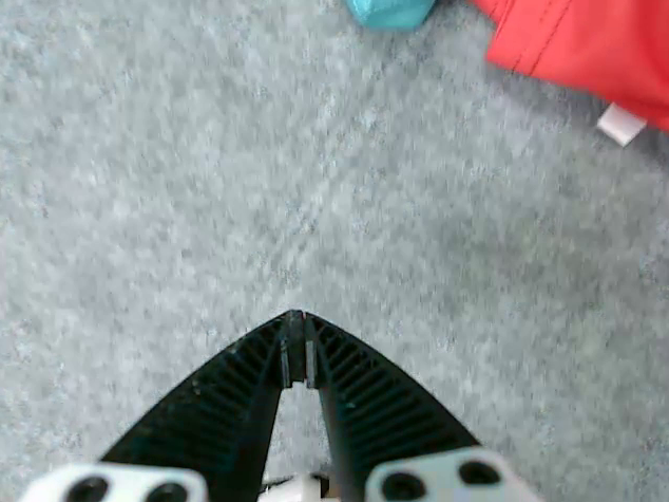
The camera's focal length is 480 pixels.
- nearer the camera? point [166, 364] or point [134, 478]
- point [134, 478]
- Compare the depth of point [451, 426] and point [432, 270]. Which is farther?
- point [432, 270]
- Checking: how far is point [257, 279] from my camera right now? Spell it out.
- twenty-one centimetres
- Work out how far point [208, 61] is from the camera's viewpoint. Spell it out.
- nineteen centimetres
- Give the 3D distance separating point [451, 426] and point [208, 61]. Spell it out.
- sixteen centimetres
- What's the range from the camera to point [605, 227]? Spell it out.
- twenty centimetres
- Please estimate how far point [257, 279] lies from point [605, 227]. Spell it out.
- fifteen centimetres
